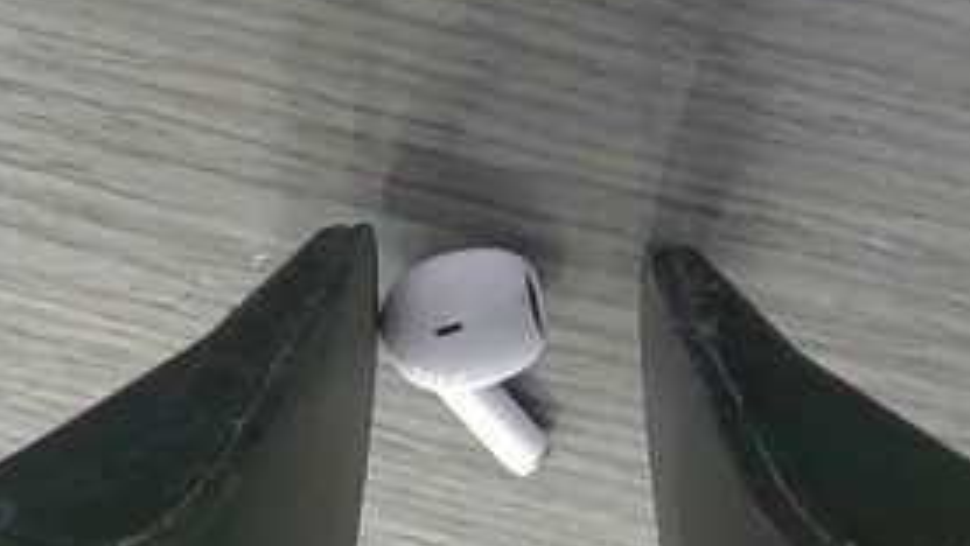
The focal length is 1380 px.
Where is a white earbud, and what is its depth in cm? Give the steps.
Pixel: (463, 316)
Opposite edges: (398, 365), (534, 361)
Span in the image = √((534 − 398)² + (365 − 361)²) = 136 px
Actual span ≈ 1.5 cm
Distance from the camera = focal length × actual span ÷ span in the image = 1380 × 1.5 ÷ 136 = 15.2 cm
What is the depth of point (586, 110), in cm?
14.4
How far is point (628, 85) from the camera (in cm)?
14.2
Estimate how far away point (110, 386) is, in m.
0.17
